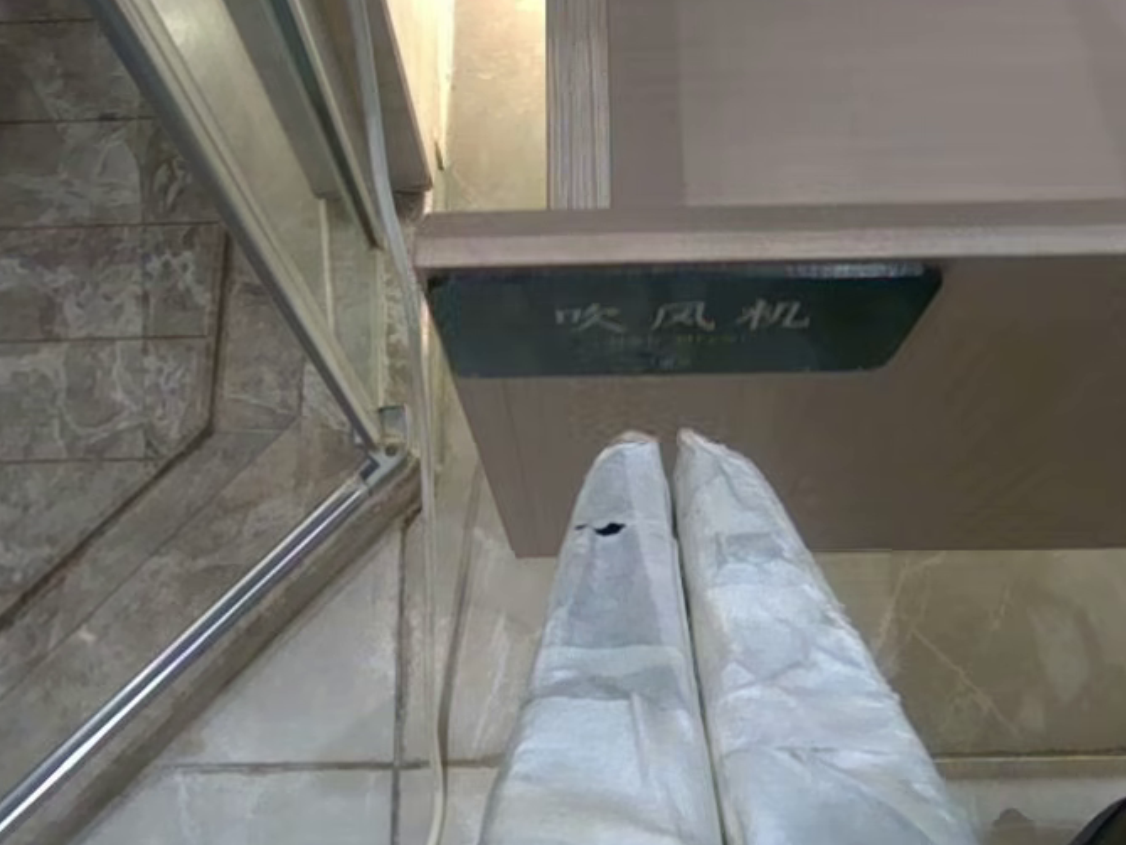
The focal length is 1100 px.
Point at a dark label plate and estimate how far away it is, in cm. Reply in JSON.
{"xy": [679, 320], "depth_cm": 21.4}
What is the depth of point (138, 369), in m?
0.628
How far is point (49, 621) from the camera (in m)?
0.588
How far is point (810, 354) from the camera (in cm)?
22.6
